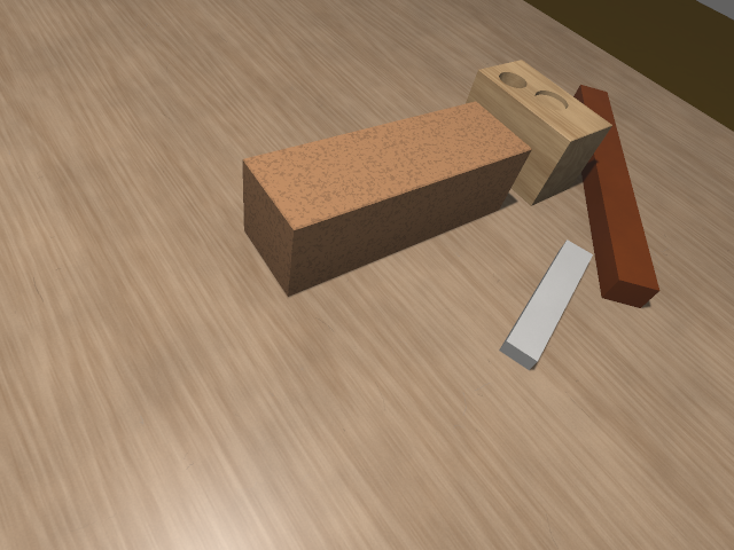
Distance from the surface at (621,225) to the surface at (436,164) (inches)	5.7
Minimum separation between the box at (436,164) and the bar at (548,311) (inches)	1.9
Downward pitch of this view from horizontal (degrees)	50
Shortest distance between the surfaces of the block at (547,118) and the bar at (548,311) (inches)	1.7
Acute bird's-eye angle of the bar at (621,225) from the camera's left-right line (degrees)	79
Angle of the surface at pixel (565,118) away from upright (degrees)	90
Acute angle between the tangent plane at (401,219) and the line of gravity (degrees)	0
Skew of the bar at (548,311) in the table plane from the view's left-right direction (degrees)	55
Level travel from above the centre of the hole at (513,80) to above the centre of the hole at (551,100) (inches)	1.2
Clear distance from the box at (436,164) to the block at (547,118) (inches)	1.0
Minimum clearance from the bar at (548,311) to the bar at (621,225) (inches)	0.3
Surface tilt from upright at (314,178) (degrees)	90
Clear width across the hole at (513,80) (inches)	0.8
